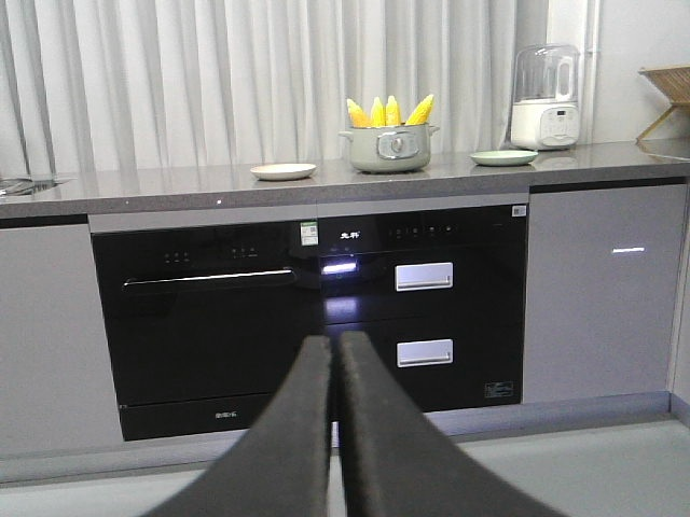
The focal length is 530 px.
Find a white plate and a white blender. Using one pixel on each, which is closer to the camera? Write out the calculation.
White plate: at (276, 171), depth ≈ 152.9 cm
White blender: at (544, 123), depth ≈ 182.4 cm
Depths: 152.9 < 182.4
Closer to the camera: white plate
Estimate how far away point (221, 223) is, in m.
1.39
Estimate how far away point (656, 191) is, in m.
1.48
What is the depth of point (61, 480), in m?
1.53
